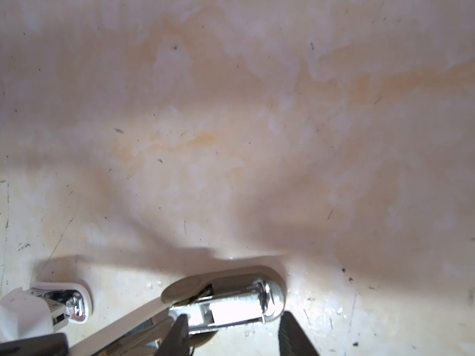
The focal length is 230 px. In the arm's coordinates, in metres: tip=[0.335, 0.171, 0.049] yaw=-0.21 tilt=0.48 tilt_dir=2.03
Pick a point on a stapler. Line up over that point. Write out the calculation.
Stapler: pixel (118, 328)
Going straight down, the gripper lands at: (243, 301)
Offset right in the image ≈ -0.056 m
Offset up in the image ≈ -0.010 m
Image right, in the arm's axes = (cos(yaw), sin(yaw)) = (cos(-0.21), sin(-0.21)) = (0.978, -0.208)
Image up, in the arm's axes = (-sin(yaw), cos(yaw)) = (0.208, 0.978)
Move = offset right × image right + offset up × image up = -0.056 × (0.978, -0.208) + (-0.010) × (0.208, 0.978) = (-0.057, 0.002) m
Target = tip + move = (0.335, 0.171) + (-0.057, 0.002) = (0.278, 0.173) m
Length of the move = √((-0.057)² + 0.002²) = 0.057 m
Lined up before the move (within 0.02 m)? 0.057 ≥ 0.02, so no
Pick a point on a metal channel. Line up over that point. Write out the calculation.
Metal channel: pixel (201, 314)
Going straight down, the gripper lands at: (243, 301)
Offset right in the image ≈ -0.022 m
Offset up in the image ≈ -0.010 m
Image right, in the arm's axes = (cos(yaw), sin(yaw)) = (cos(-0.21), sin(-0.21)) = (0.978, -0.208)
Image up, in the arm's axes = (-sin(yaw), cos(yaw)) = (0.208, 0.978)
Move = offset right × image right + offset up × image up = -0.022 × (0.978, -0.208) + (-0.010) × (0.208, 0.978) = (-0.024, -0.005) m
Target = tip + move = (0.335, 0.171) + (-0.024, -0.005) = (0.311, 0.166) m
Length of the move = √((-0.024)² + (-0.005)²) = 0.025 m
Lined up before the move (within 0.02 m)? 0.025 ≥ 0.02, so no
